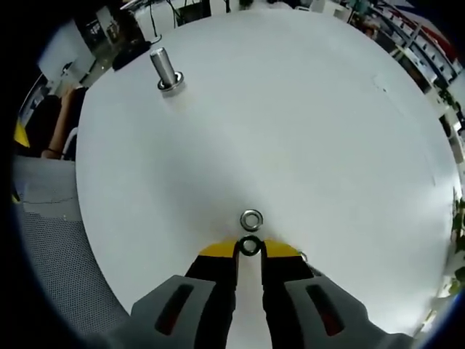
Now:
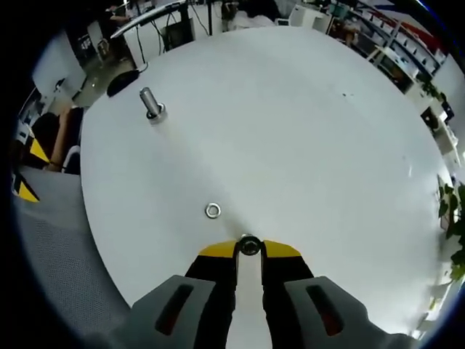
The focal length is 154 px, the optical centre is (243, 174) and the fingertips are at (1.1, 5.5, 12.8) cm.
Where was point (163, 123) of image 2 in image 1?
[179, 96]
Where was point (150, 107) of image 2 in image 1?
[164, 74]
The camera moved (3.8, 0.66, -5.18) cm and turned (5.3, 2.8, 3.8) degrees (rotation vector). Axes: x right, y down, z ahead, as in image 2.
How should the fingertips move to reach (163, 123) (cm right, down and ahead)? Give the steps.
Match in image 1: (179, 96)
Lens distortion: too large to triangulate
Depth ≈ 22.2 cm
Right of the camera ≈ -13.2 cm
Down from the camera ≈ -8.5 cm
From the fingertips = (right, down, depth) − fingertips = (-13.2, -8.5, 22.2) − (1.1, 5.5, 12.8) = (-14.3, -14.0, 9.4) cm
Would closing now pinch that exact spot? no
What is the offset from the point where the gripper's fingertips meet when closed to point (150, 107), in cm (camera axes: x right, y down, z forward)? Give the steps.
Match in image 1: (164, 74)
Lens distortion: too large to triangulate
Depth ≈ 19.4 cm
Right of the camera ≈ -14.6 cm
Down from the camera ≈ -10.7 cm
From the fingertips = (right, down, depth) − fingertips = (-14.6, -10.7, 19.4) − (1.1, 5.5, 12.8) = (-15.7, -16.2, 6.6) cm
Would closing now pinch that exact spot? no
